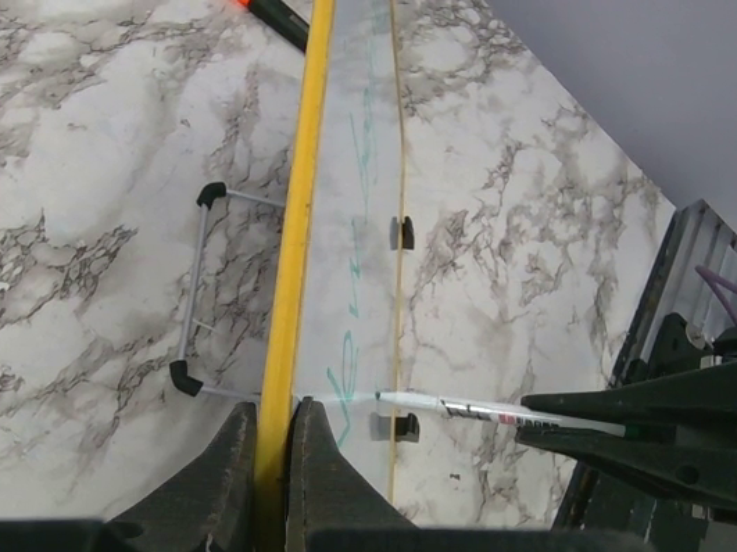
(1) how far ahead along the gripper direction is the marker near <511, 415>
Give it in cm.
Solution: 8.1
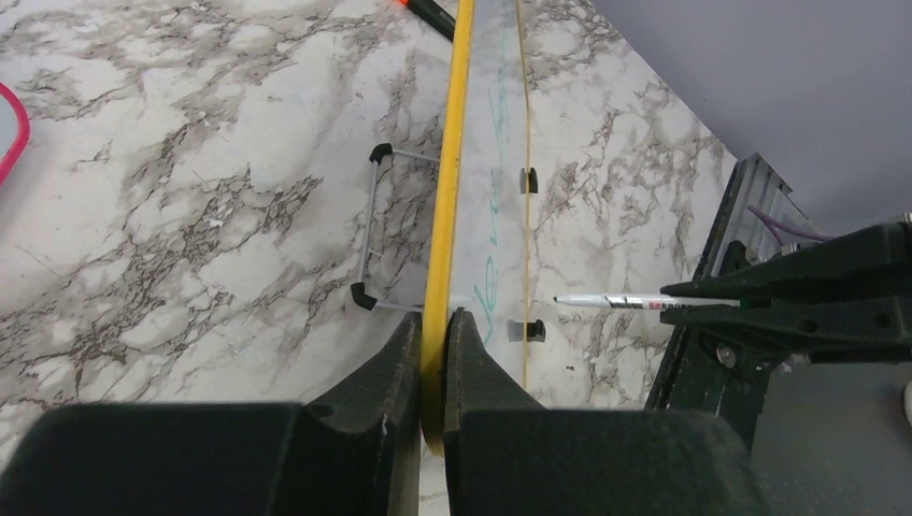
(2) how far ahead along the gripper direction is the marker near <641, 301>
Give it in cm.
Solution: 9.3
